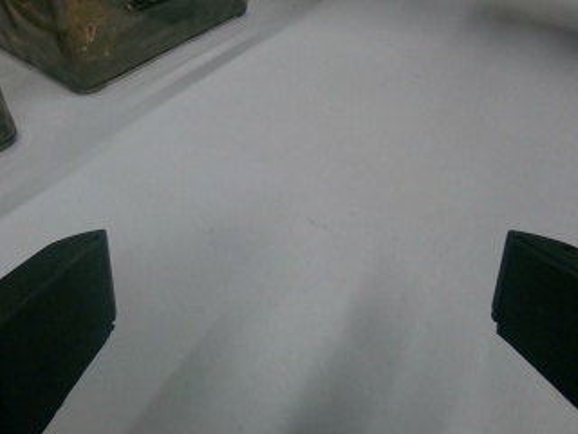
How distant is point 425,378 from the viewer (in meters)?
0.130

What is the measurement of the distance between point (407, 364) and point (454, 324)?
27 millimetres

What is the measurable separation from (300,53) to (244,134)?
0.097 meters

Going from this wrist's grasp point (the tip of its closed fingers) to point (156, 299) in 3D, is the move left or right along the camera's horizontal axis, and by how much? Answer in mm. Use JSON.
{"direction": "left", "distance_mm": 49}

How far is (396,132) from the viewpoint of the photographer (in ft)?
0.715

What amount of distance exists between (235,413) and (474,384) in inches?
3.11

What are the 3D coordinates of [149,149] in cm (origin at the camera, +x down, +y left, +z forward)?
(-3.1, 6.5, 17.7)

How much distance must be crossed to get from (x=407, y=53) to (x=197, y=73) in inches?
6.06

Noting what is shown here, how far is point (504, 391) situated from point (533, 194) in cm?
11.2

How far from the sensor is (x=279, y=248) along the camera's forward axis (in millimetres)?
154

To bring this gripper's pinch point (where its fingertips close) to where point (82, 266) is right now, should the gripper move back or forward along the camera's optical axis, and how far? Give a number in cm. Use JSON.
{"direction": "back", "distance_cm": 4.3}

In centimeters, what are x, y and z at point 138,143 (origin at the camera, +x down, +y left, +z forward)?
(-3.4, 7.1, 17.8)

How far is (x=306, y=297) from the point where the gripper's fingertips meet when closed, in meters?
0.037

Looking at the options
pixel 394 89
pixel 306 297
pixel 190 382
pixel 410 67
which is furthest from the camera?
pixel 410 67

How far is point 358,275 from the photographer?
15.2cm

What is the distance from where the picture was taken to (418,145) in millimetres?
214

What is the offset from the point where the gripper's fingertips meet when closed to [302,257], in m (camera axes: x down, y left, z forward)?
(0.009, -0.001, 0.040)

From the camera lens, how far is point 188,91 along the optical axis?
0.692 ft

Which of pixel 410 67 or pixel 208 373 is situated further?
pixel 410 67

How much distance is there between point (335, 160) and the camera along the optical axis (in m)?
0.194

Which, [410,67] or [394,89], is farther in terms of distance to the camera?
[410,67]

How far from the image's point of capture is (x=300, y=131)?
20.5cm

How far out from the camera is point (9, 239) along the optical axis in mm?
136

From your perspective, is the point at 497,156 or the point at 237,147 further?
the point at 497,156

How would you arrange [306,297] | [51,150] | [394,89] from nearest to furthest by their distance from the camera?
[306,297] → [51,150] → [394,89]

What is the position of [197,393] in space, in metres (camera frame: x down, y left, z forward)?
(0.052, 0.027, 0.115)

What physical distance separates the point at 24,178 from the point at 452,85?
0.254 metres
